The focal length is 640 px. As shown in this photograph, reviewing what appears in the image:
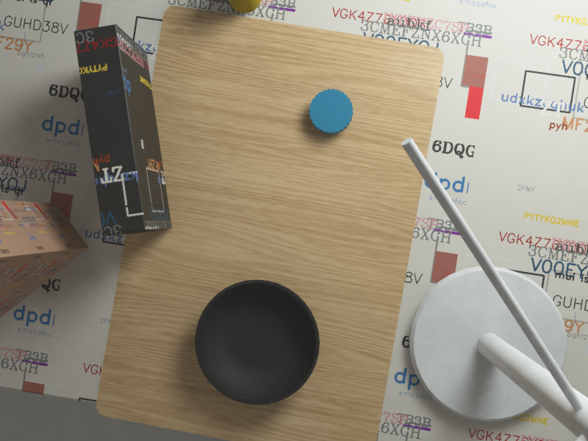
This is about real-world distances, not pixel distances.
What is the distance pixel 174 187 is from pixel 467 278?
29.2cm

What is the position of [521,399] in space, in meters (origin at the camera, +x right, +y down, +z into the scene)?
(0.210, 0.165, 0.593)

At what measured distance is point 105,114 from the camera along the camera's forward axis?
1.753ft

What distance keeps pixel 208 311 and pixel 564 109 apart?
1.259 feet

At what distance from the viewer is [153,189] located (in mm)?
578

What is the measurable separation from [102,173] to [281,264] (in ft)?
0.617

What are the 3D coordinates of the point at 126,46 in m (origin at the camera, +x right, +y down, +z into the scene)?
(-0.145, -0.151, 0.557)

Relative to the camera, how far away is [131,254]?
626 millimetres

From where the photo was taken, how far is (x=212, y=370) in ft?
1.975

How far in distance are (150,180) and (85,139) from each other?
106 mm

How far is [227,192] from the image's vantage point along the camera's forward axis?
621mm

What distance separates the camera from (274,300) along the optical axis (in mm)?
611

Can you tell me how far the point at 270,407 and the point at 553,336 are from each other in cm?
27.2

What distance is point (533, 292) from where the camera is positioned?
1.943ft

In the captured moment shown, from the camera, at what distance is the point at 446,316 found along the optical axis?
1.957 ft

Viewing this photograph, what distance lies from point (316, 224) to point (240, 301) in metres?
0.103

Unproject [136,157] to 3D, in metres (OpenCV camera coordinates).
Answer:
(-0.132, -0.053, 0.537)

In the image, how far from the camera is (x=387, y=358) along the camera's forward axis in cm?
61.3
